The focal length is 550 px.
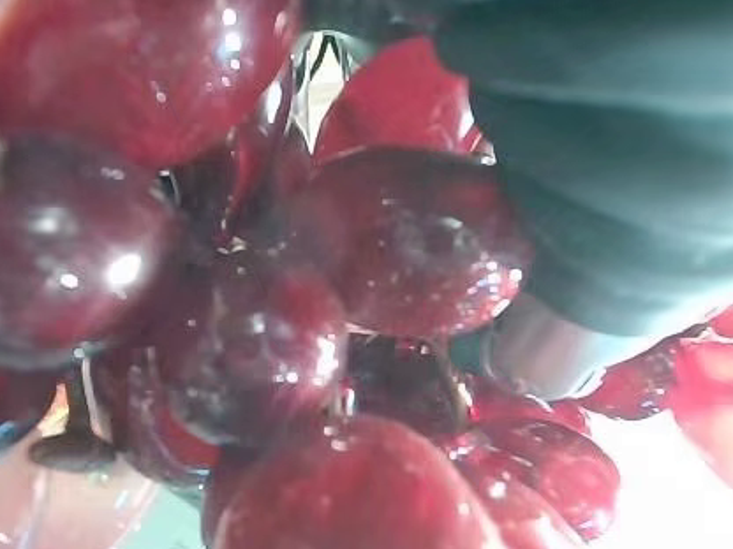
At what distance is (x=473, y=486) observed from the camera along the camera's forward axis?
8.2 cm

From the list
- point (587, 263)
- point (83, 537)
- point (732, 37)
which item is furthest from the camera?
point (83, 537)

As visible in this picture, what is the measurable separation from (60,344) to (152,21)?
0.038 meters

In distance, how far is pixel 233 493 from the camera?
0.066 meters

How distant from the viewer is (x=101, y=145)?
6.6cm

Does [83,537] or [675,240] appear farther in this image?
[83,537]

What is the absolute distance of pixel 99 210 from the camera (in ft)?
0.200

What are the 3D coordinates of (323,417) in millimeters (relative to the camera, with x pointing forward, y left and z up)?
(68, 6, -18)

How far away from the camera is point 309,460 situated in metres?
0.061

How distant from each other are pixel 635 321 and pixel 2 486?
9.6 centimetres

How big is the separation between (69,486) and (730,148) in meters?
0.099

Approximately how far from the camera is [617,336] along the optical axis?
74 mm

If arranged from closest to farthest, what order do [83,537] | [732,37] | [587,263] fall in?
[732,37] < [587,263] < [83,537]

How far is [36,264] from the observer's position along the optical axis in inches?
2.21

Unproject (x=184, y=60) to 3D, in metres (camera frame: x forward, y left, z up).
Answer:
(0.061, 0.020, 0.023)

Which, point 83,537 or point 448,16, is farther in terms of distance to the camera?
point 83,537

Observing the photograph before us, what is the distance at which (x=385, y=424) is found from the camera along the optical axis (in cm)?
6.7

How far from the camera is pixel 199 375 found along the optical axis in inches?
2.56

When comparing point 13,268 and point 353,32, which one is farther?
point 353,32

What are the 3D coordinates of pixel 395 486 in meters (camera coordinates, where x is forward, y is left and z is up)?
(0.056, -0.003, -0.022)

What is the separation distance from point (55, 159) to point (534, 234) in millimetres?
57

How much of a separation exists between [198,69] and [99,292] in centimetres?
2.7
